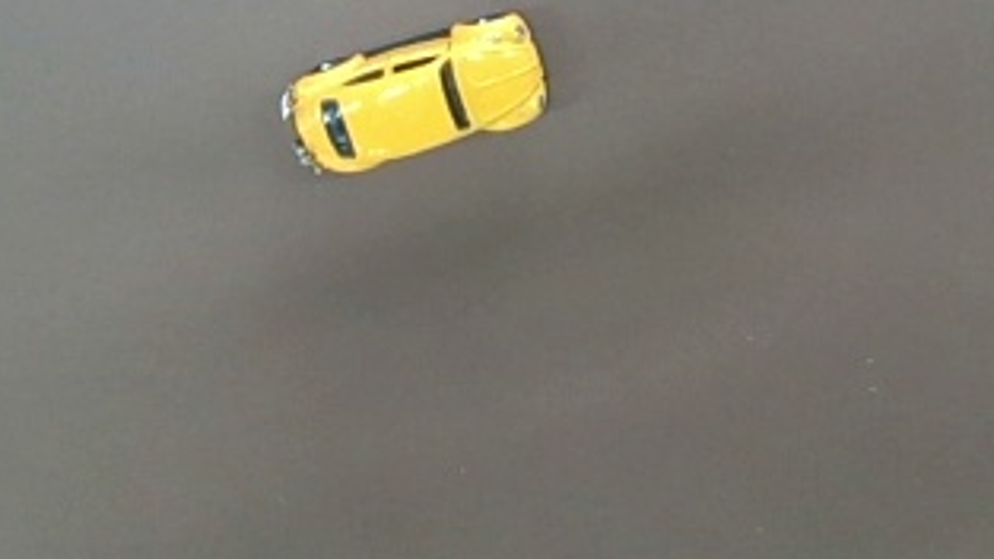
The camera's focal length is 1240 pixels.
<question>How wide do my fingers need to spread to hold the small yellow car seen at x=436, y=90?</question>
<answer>1.8 inches</answer>
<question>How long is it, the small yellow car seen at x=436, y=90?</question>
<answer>4.2 inches</answer>
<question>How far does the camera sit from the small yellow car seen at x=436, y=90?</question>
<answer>19.8 inches</answer>
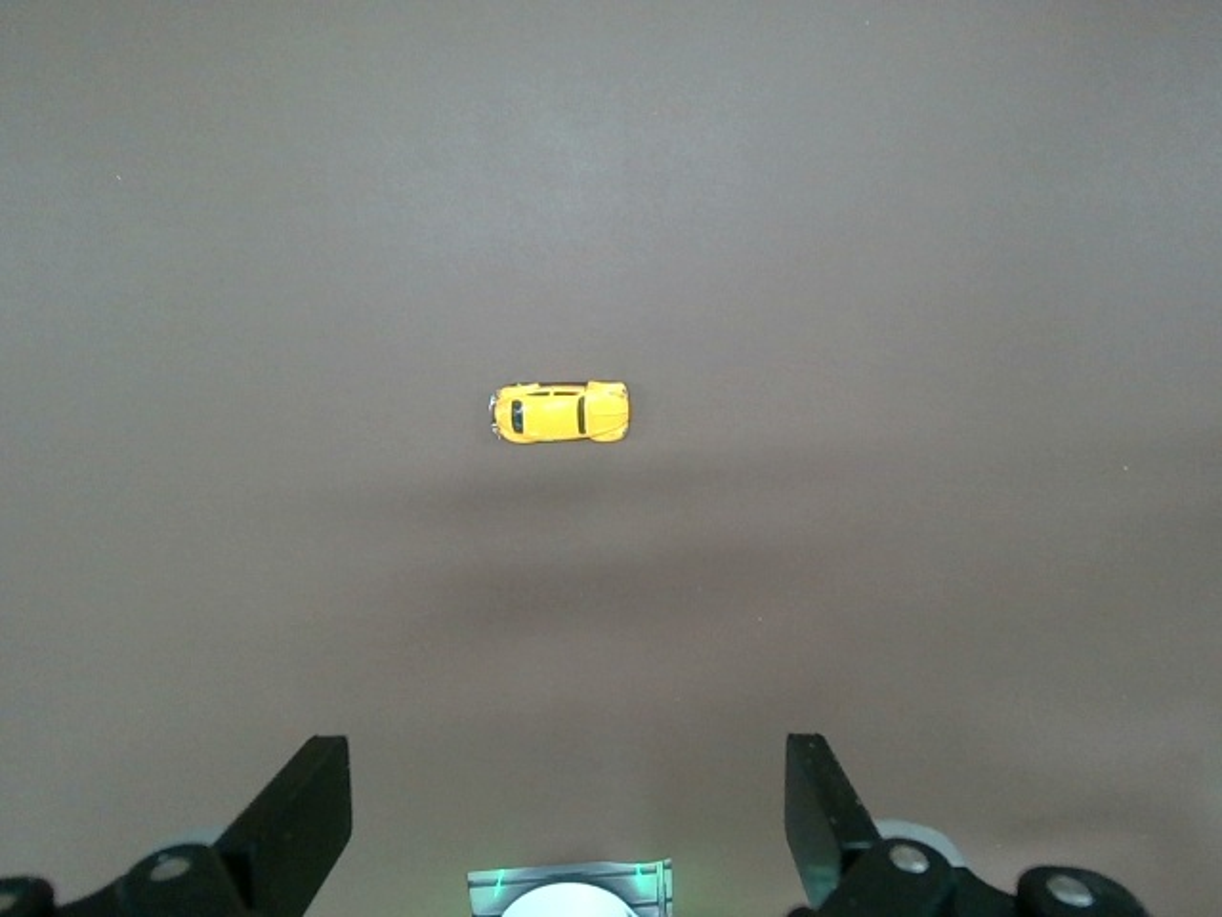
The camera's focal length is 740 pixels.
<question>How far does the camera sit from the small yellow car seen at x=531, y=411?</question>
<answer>22.5 inches</answer>
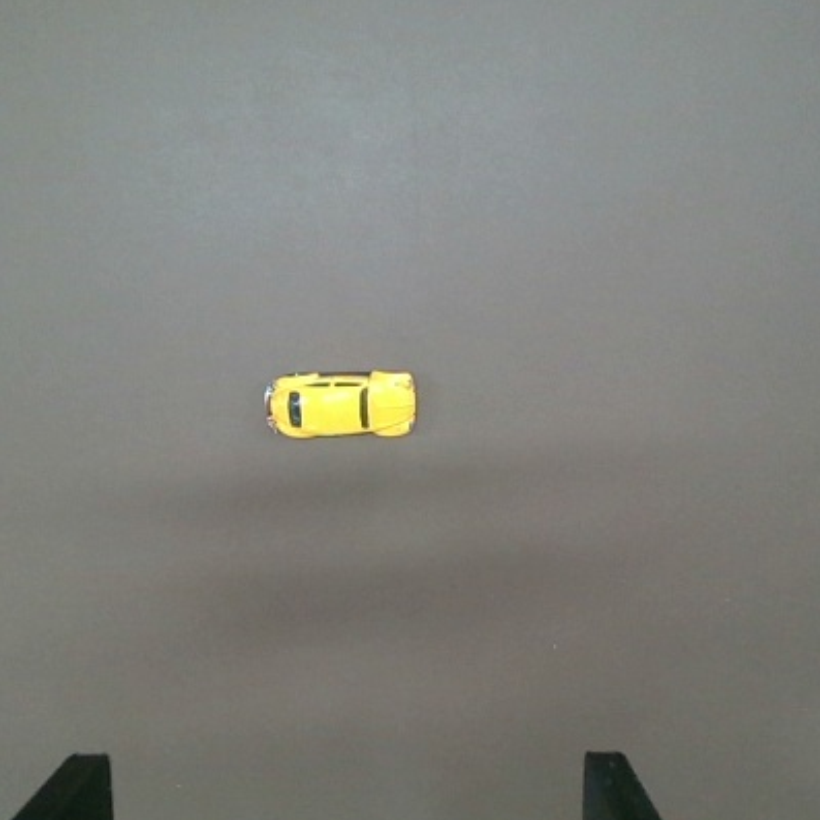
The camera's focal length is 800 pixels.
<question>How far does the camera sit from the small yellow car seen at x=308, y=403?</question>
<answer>22.5 inches</answer>
